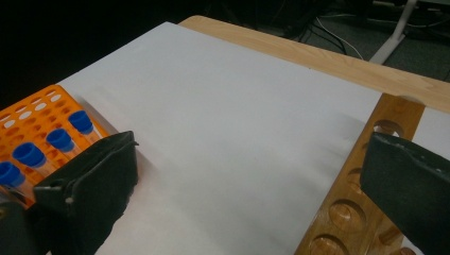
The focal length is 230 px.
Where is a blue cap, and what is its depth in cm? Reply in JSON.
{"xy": [79, 119], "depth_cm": 21.0}
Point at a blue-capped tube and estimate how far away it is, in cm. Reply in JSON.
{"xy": [59, 140], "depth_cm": 20.1}
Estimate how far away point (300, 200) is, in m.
0.251
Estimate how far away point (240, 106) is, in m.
0.358
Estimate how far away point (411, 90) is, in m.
0.360
